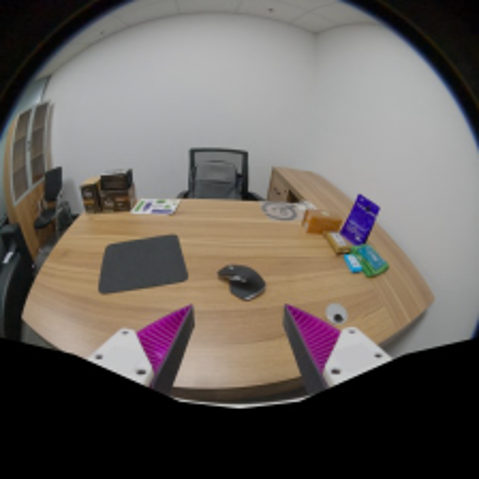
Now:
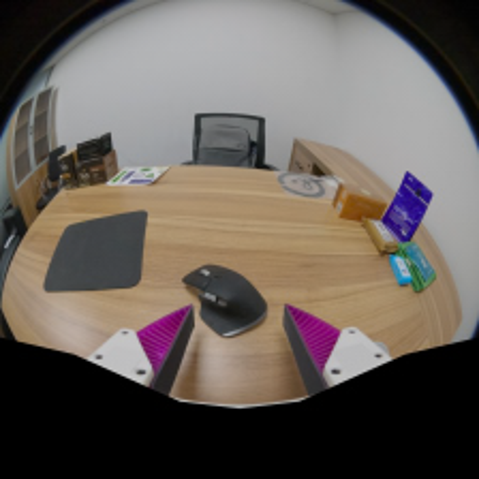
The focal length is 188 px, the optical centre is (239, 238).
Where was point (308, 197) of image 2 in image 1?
[284, 220]
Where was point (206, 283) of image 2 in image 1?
[232, 272]
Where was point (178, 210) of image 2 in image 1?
[199, 234]
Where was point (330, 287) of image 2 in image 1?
[300, 274]
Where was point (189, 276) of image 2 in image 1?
[221, 270]
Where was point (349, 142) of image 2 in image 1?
[321, 165]
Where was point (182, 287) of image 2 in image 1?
[217, 278]
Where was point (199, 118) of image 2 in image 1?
[193, 153]
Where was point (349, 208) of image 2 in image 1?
[313, 226]
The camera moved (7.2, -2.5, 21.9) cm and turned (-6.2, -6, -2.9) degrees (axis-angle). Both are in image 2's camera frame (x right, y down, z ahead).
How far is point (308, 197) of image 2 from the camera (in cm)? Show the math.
In image 1: (284, 220)
Lens distortion: too large to triangulate
Depth by eye ≈ 50.4 cm
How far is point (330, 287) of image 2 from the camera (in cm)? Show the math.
In image 1: (300, 274)
Lens distortion: too large to triangulate
Depth by eye ≈ 28.4 cm
